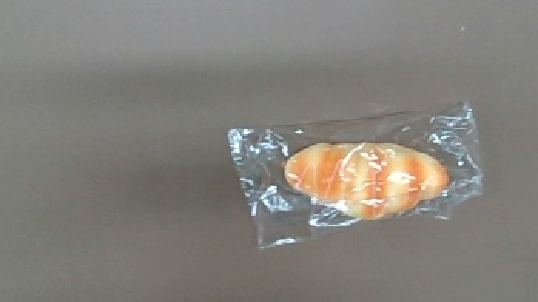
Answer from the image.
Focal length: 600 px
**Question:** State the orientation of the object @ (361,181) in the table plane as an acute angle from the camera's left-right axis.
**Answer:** Around 1 degree

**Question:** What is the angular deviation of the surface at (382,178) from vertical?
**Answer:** Around 77 degrees

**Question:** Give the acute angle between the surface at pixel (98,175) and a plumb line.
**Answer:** Around 90 degrees

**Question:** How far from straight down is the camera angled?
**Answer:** Around 17 degrees

